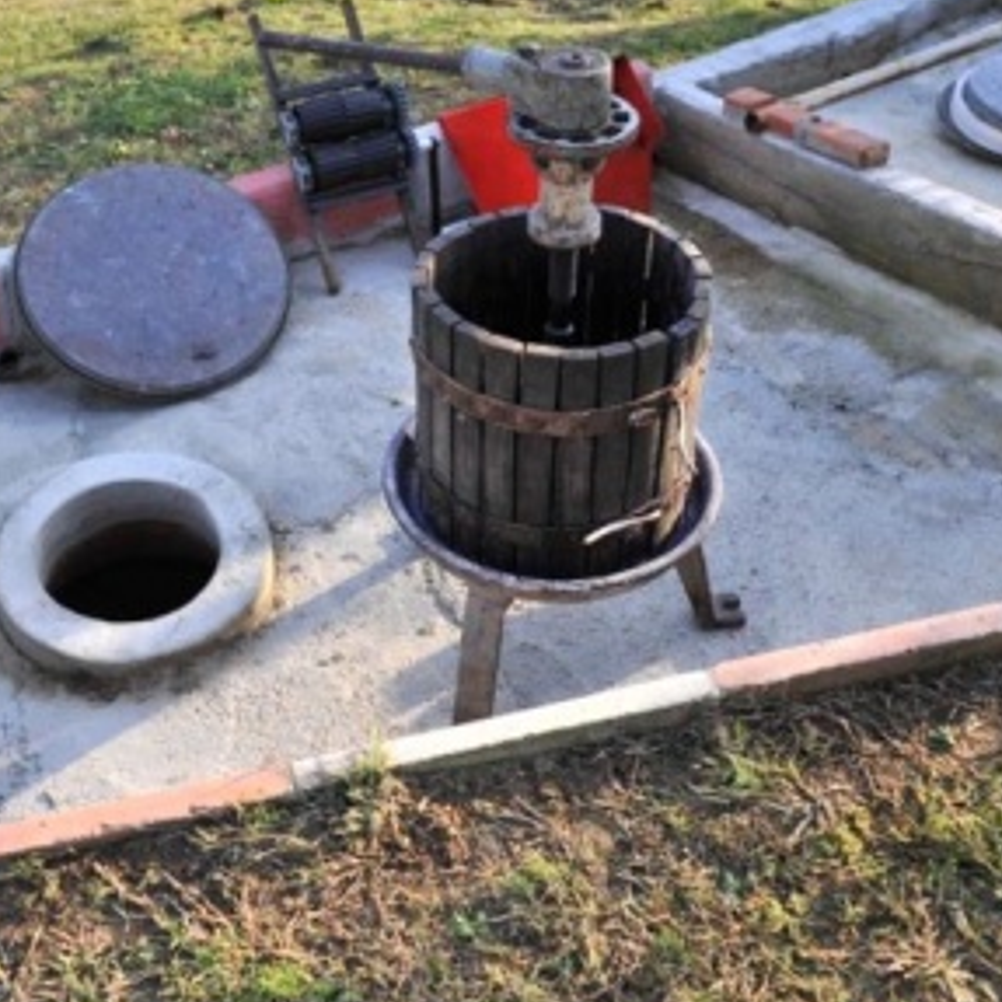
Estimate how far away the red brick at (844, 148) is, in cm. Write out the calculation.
Opposite edges: (808, 128), (890, 158)
True size ~ 34.4 cm
Size in the image = sqrt((890 - 808)**2 + (158 - 128)**2) = 87 px
Focal length ~ 1410 px
Distance = focal length * true size / size in the image = 1410 * 34.4 / 87 = 557.5 cm
